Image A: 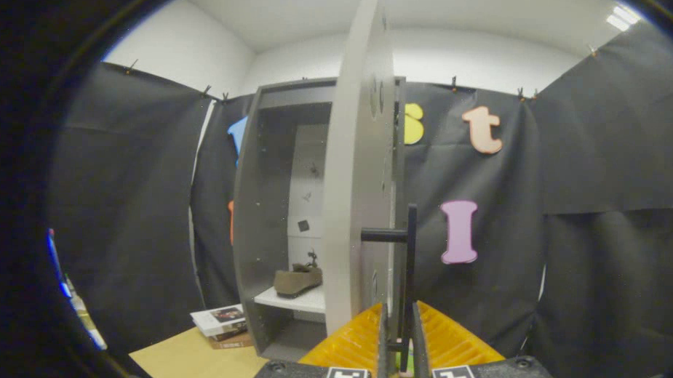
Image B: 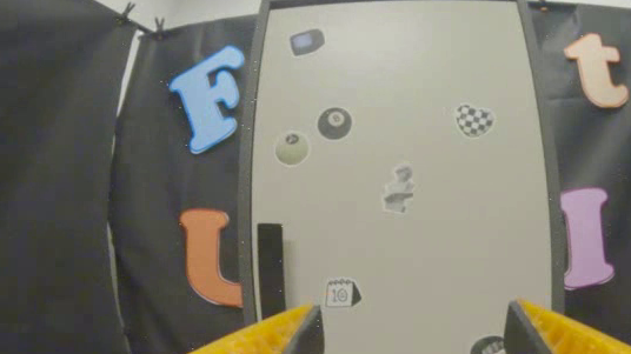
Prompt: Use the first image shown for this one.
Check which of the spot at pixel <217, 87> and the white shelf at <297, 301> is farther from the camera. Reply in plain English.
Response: When the spot at pixel <217, 87> and the white shelf at <297, 301> are compared by camera distance, the farther is the spot at pixel <217, 87>.

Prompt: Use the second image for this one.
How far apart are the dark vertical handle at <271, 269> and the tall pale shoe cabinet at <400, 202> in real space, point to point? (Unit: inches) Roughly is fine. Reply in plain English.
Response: Taking depth into account, the dark vertical handle at <271, 269> and the tall pale shoe cabinet at <400, 202> are 7 inches apart.

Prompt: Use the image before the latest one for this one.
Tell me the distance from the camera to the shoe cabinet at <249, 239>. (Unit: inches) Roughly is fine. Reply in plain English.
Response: The z-distance from the camera to the shoe cabinet at <249, 239> is 23 inches.

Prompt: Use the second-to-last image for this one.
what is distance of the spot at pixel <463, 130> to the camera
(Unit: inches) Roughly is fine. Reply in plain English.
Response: The spot at pixel <463, 130> appears at a camera distance of 38 inches.

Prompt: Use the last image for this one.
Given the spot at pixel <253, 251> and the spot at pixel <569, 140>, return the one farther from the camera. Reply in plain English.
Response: Of the spot at pixel <253, 251> and the spot at pixel <569, 140>, the more distant from the viewpoint is the spot at pixel <569, 140>.

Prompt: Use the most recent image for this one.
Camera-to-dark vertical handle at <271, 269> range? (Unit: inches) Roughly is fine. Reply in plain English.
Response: The z-distance from the camera to the dark vertical handle at <271, 269> is 17 inches.

